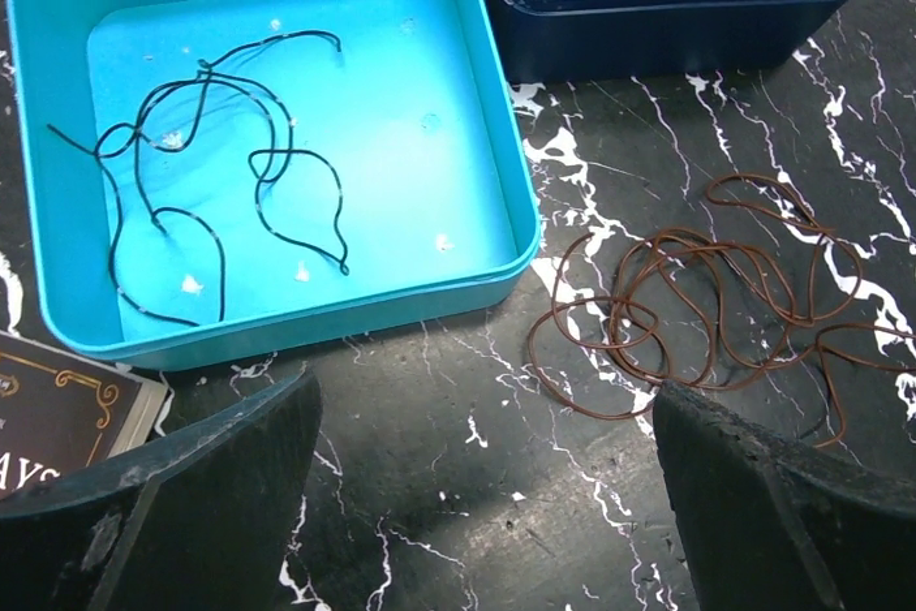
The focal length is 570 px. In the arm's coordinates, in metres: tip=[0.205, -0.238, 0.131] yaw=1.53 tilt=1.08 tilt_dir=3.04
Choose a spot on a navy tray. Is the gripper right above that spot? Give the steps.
Navy tray: at (568, 39)
Going straight down, the gripper lands at: (454, 406)
Gap right in the picture: about 0.047 m
Gap up in the picture: about 0.169 m
Picture right, in the arm's axes = (cos(yaw), sin(yaw)) = (cos(1.53), sin(1.53)) = (0.041, 0.999)
Picture up, in the arm's axes = (-sin(yaw), cos(yaw)) = (-0.999, 0.041)
Move = gap right * picture right + gap up * picture up = 0.047 * (0.041, 0.999) + 0.169 * (-0.999, 0.041) = (-0.167, 0.054) m
Target = tip + move = (0.205, -0.238) + (-0.167, 0.054) = (0.038, -0.184) m
Length of the move = sqrt((-0.167)^2 + 0.054^2) = 0.176 m
Lined up (within 0.02 m)? 0.176 >= 0.02, so no
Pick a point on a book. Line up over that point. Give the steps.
Book: at (51, 411)
Going straight down, the gripper lands at: (454, 406)
Gap right in the picture: about -0.166 m
Gap up in the picture: about -0.006 m
Picture right, in the arm's axes = (cos(yaw), sin(yaw)) = (cos(1.53), sin(1.53)) = (0.041, 0.999)
Picture up, in the arm's axes = (-sin(yaw), cos(yaw)) = (-0.999, 0.041)
Move = gap right * picture right + gap up * picture up = -0.166 * (0.041, 0.999) + (-0.006) * (-0.999, 0.041) = (-0.001, -0.166) m
Target = tip + move = (0.205, -0.238) + (-0.001, -0.166) = (0.204, -0.404) m
Length of the move = sqrt((-0.001)^2 + (-0.166)^2) = 0.166 m
Lined up before the move (within 0.02 m)? 0.166 >= 0.02, so no
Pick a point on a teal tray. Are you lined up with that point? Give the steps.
Teal tray: at (396, 100)
Going straight down, the gripper lands at: (454, 406)
Gap right in the picture: about -0.033 m
Gap up in the picture: about 0.151 m
Picture right, in the arm's axes = (cos(yaw), sin(yaw)) = (cos(1.53), sin(1.53)) = (0.041, 0.999)
Picture up, in the arm's axes = (-sin(yaw), cos(yaw)) = (-0.999, 0.041)
Move = gap right * picture right + gap up * picture up = -0.033 * (0.041, 0.999) + 0.151 * (-0.999, 0.041) = (-0.152, -0.027) m
Target = tip + move = (0.205, -0.238) + (-0.152, -0.027) = (0.053, -0.265) m
Length of the move = sqrt((-0.152)^2 + (-0.027)^2) = 0.154 m
Lined up (within 0.02 m)? 0.154 >= 0.02, so no
